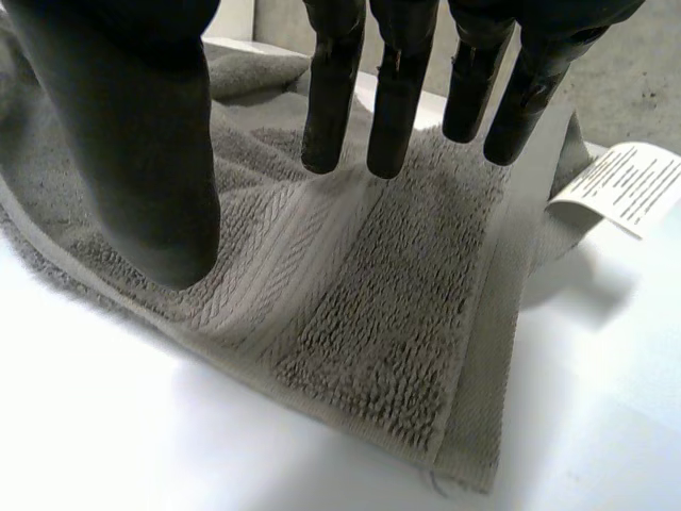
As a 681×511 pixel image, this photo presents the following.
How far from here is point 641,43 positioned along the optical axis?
0.532 meters

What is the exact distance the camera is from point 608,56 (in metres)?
0.558

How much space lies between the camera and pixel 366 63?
0.797m

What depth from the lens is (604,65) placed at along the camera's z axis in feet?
1.845

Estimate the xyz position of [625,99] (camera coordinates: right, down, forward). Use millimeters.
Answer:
(389, -206, 560)

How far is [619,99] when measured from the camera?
0.563m

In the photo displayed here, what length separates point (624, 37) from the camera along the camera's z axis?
1.775ft

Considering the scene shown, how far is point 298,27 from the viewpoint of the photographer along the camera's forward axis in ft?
2.876

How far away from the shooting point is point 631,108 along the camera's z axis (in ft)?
1.829

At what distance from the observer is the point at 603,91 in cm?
57.2
